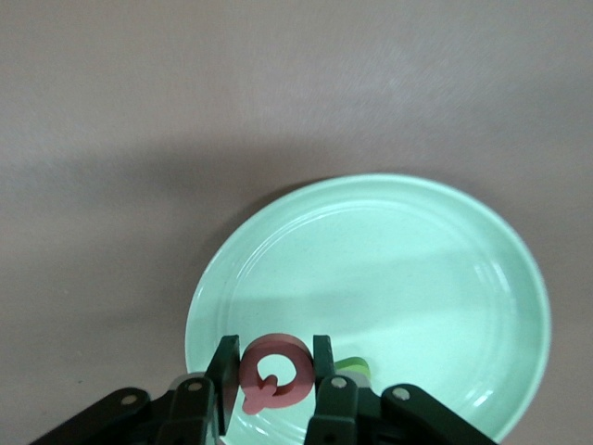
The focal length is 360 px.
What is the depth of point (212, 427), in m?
0.103
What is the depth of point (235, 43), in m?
0.183
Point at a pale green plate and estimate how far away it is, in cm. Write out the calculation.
Position in the image: (392, 264)
Edges: (216, 254), (550, 330)
Apparent size = sqrt((550 - 216)**2 + (330 - 254)**2) = 343 px
Actual size ~ 18.3 cm
Depth = focal length * actual size / apparent size = 360 * 18.3 / 343 = 19.2 cm
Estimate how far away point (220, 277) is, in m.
0.197
